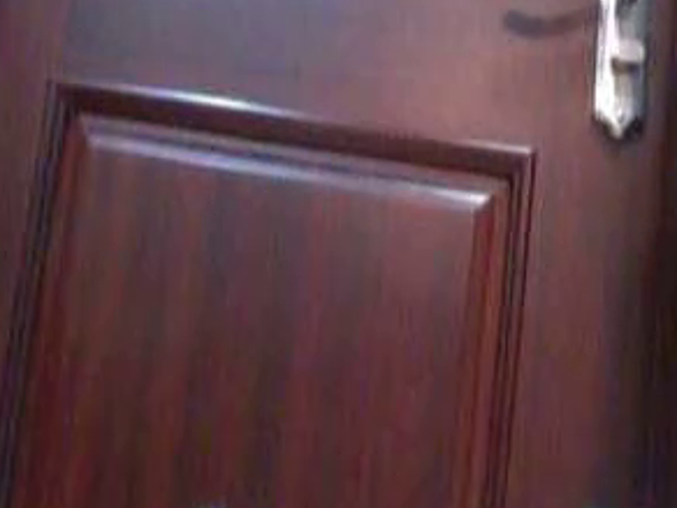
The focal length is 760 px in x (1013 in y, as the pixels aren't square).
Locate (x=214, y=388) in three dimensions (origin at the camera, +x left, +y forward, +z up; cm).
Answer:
(10.4, 64.7, -8.6)

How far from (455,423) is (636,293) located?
0.570 feet

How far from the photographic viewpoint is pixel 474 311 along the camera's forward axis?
63.8 cm

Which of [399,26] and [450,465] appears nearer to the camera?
[450,465]

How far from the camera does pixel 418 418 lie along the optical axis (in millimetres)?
631

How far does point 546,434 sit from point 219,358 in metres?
0.279

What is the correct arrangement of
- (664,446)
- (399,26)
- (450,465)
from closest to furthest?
(664,446), (450,465), (399,26)

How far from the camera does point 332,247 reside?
25.78 inches

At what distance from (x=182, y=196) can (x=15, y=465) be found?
22.1cm

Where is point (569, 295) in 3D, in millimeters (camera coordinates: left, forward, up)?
(-196, 633, -27)

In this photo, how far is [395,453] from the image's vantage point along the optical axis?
2.062ft

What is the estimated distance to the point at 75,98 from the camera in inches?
27.17

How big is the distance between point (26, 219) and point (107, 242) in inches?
2.93

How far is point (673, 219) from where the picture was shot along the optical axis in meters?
0.603

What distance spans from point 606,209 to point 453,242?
13.3 centimetres

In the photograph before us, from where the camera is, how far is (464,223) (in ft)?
2.129

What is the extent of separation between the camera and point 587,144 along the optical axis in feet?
2.129

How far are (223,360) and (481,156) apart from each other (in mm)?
258

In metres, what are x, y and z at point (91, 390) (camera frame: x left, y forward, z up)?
(0.210, 0.653, -0.088)

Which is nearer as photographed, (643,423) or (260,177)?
(643,423)

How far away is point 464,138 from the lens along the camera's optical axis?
65.8 centimetres

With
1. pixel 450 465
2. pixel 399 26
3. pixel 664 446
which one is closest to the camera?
pixel 664 446

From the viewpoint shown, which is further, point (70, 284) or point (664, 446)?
point (70, 284)
